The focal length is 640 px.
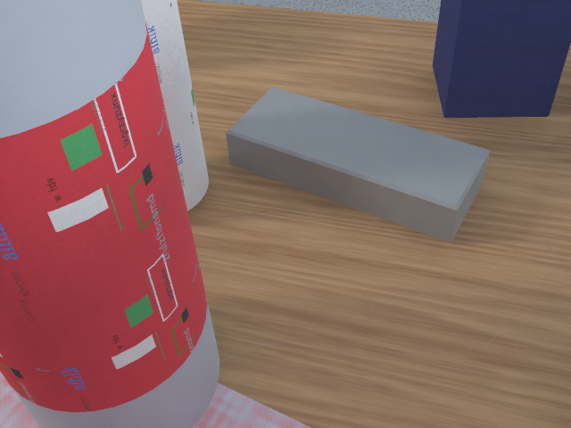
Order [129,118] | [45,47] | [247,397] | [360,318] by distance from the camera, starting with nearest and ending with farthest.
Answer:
[45,47] < [129,118] < [247,397] < [360,318]

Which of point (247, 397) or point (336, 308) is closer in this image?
point (247, 397)

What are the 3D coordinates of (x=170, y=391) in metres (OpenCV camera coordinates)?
(-0.040, 0.061, 0.221)

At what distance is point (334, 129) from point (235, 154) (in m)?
0.055

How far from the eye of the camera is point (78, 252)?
16.0 cm

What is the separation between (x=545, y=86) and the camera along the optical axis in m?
0.357

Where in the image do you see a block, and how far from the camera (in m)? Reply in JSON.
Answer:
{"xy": [360, 160], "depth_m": 0.315}

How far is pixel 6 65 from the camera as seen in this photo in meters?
0.122

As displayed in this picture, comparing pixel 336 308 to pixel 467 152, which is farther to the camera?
pixel 467 152

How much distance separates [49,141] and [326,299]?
17.3 centimetres

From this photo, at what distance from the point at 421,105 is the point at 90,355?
0.869 feet

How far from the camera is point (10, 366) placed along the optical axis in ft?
0.639

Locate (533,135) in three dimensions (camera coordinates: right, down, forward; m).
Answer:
(0.140, -0.045, 0.361)

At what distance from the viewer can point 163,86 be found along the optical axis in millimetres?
272

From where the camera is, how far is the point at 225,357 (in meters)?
0.268

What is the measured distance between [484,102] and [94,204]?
0.273m

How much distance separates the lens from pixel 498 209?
32.1cm

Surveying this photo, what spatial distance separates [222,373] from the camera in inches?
10.32
